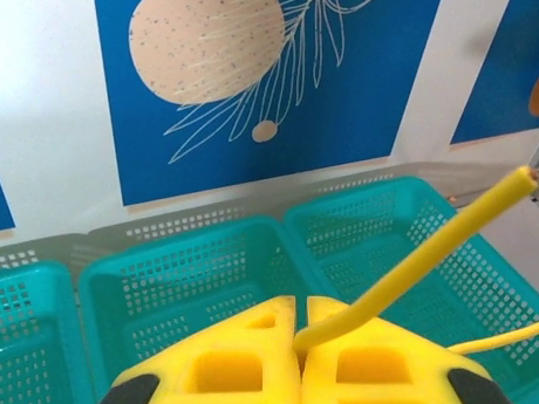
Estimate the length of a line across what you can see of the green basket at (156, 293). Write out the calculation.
Real size ≈ 25.6 cm
Edge pixels: (85, 333), (292, 254)
Size in the image = sqrt((292 - 85)^2 + (333 - 254)^2) = 222 px
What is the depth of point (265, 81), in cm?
56.7
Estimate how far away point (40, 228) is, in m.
0.565
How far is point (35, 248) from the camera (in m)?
0.582
